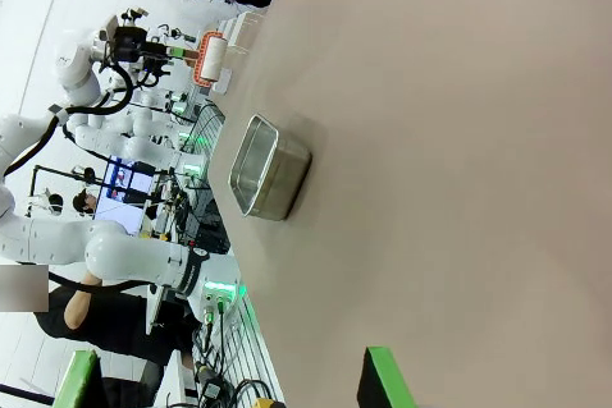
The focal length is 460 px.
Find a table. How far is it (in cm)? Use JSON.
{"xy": [470, 179], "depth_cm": 31.3}
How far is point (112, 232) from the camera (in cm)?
109.1
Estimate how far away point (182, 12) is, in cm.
453.4
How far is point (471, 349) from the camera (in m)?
0.270
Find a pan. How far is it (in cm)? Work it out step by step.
Location: (268, 168)
Edges: (252, 217), (284, 131)
Apparent size = sqrt((284 - 252)^2 + (217 - 131)^2) = 92 px
True size: about 12.2 cm
Depth = focal length * true size / apparent size = 460 * 12.2 / 92 = 61.0 cm
